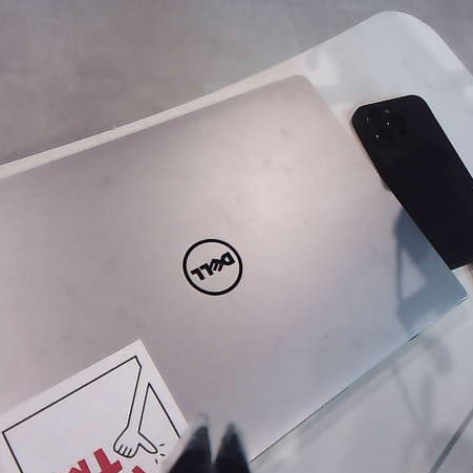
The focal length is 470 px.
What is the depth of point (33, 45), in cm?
118.5
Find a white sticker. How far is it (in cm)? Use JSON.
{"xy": [92, 439], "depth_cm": 26.0}
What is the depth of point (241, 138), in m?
0.363
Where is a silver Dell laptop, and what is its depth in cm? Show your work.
Location: (233, 236)
Edges: (129, 136), (231, 421)
Span in pixels = √((231 - 129)² + (421 - 136)²) = 303 px
Real span ≈ 20.5 cm
Depth = focal length × real span / span in pixels = 470 × 20.5 / 303 = 31.8 cm
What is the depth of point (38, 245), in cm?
29.2
